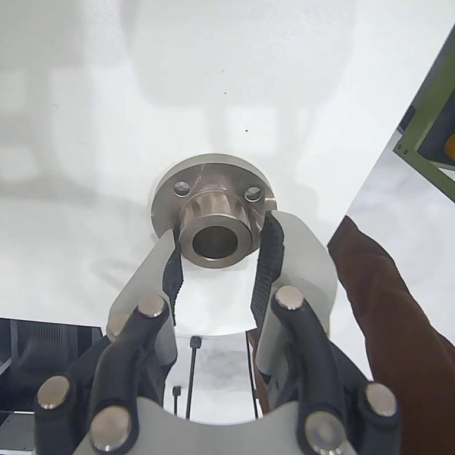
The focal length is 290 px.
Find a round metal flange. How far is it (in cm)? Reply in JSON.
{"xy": [215, 201], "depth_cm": 10.9}
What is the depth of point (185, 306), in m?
0.178
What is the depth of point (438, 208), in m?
0.917
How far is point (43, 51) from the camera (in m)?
0.087
